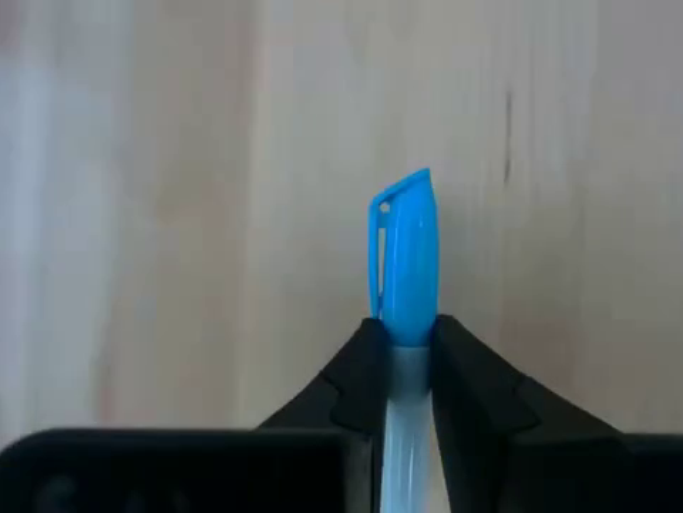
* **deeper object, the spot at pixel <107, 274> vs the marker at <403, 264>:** The spot at pixel <107, 274>.
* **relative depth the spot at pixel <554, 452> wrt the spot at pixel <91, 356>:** -0.11m.
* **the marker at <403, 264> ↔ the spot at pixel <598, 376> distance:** 0.06m.
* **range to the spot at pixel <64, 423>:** 0.16m.
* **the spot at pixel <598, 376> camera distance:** 0.11m.
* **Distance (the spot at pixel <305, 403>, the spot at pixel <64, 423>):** 0.14m.
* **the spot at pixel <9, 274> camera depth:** 0.17m.
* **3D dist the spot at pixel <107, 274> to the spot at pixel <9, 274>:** 0.04m.
